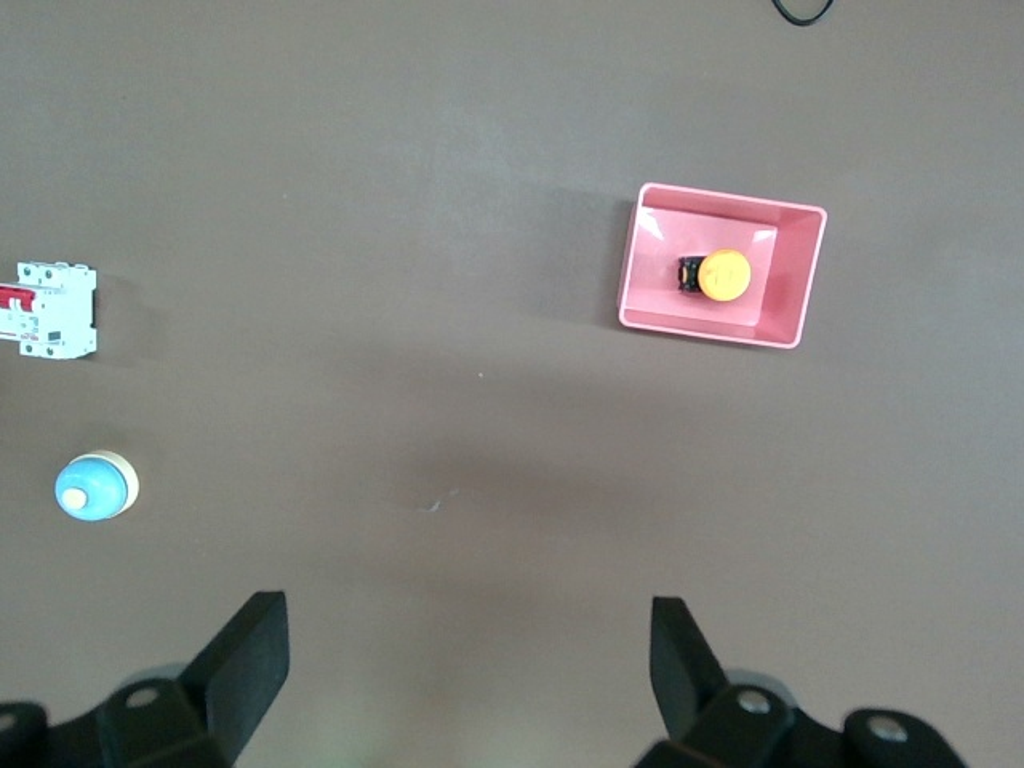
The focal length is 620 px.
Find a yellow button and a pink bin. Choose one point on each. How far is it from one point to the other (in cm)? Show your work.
Yellow button: pixel (724, 276), depth ≈ 46.3 cm
Pink bin: pixel (677, 220), depth ≈ 53.5 cm
Difference in the image plane ≈ 6.3 cm
Depth difference = 53.5 - 46.3 = 7.2 cm
Straight-line distance = √(difference in the image plane² + depth difference²) = √(6.3² + 7.2²) = 9.6 cm
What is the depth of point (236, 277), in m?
0.546
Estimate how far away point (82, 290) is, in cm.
53.2
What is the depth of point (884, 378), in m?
0.560
